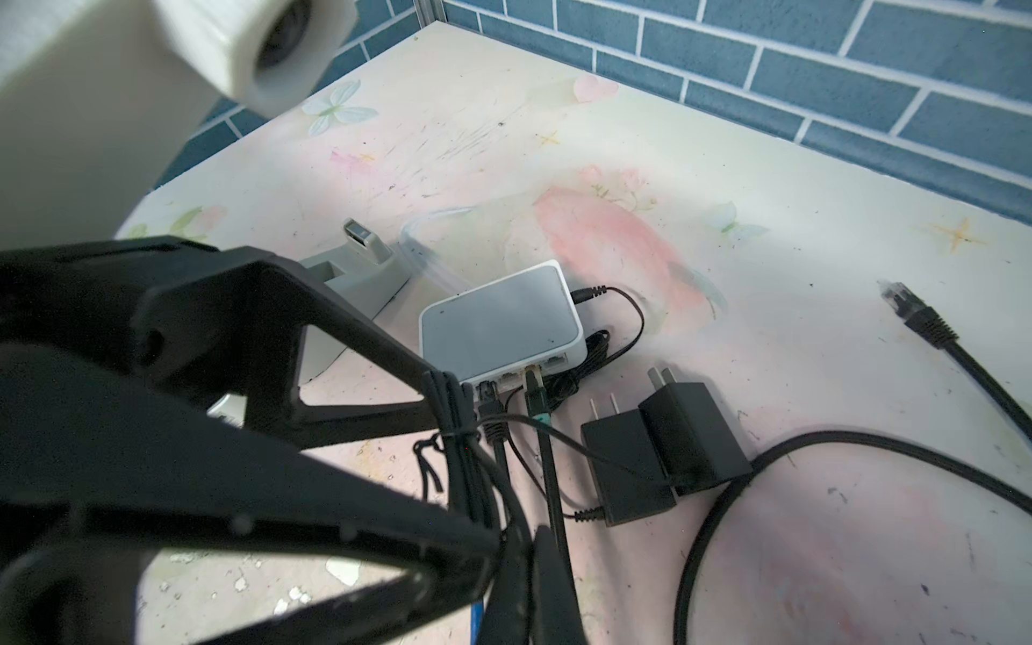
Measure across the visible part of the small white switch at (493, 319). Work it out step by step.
Real span ≈ 7.0 cm
Edges: (481, 285), (516, 381)
Span in pixels = √((516 − 481)² + (381 − 285)²) = 102 px
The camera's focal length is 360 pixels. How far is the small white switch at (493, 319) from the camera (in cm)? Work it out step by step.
Distance = focal length × real span / span in pixels = 360 × 7.0 / 102 = 24.7 cm
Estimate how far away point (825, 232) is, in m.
0.275
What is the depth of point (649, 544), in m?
0.192
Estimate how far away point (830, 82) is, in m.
0.308
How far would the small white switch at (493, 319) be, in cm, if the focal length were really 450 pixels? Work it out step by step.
Distance = focal length × real span / span in pixels = 450 × 7.0 / 102 = 30.9 cm
